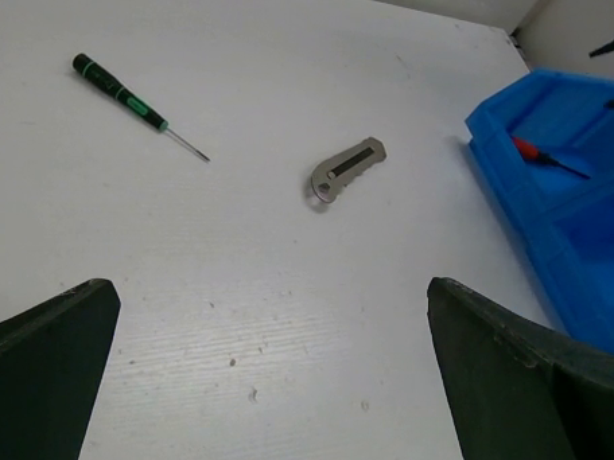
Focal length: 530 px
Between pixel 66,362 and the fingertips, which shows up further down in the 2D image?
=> pixel 66,362
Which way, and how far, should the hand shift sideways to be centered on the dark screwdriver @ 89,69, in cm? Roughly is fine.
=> left by 17 centimeters
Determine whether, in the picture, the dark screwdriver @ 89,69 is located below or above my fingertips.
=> above
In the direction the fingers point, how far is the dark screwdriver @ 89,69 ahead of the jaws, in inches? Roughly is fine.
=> 12 inches
